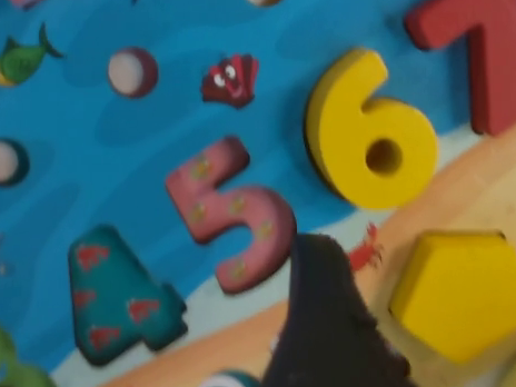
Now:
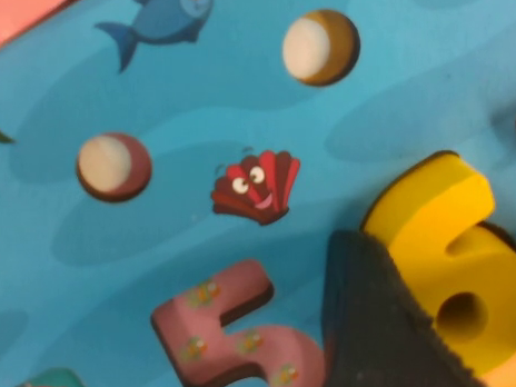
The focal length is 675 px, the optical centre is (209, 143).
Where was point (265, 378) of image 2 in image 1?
[249, 229]
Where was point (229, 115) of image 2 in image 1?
[207, 30]
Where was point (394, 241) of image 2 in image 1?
[323, 108]
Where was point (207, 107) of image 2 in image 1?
[192, 25]
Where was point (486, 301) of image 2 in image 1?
[394, 145]
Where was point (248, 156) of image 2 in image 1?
[223, 59]
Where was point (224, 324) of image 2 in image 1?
[217, 187]
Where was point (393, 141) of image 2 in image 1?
[320, 41]
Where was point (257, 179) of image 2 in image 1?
[230, 75]
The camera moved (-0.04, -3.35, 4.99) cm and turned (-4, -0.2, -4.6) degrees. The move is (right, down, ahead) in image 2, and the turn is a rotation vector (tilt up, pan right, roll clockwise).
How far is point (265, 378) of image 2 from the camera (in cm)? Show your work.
Match in image 1: (249, 229)
Lens distortion: small
Without the rotation = (249, 229) rotated by (4, 0.2, 4.6) degrees = (246, 185)
Disparity in y = 185 - 378 = -193 px
Pixels from centre = 185 - 143 = 42 px
Depth = (focal length * move down - pixels from centre * move ahead) / disparity = (675 * (-3.35) - 42 * 4.99) / (-193) = (-2261.25 - 209.58) / (-193) = -2470.83 / (-193) = 12.8 cm
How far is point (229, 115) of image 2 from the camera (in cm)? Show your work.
Match in image 1: (207, 30)
Lens distortion: small
Without the rotation = (207, 30) rotated by (4, 0.2, 4.6) degrees = (220, -19)
Disparity in y = -19 - 115 = -134 px
Pixels from centre = -19 - 143 = -162 px
Depth = (focal length * move down - pixels from centre * move ahead) / disparity = (675 * (-3.35) - (-162) * 4.99) / (-134) = (-2261.25 - (-808.38)) / (-134) = -1452.87 / (-134) = 10.8 cm
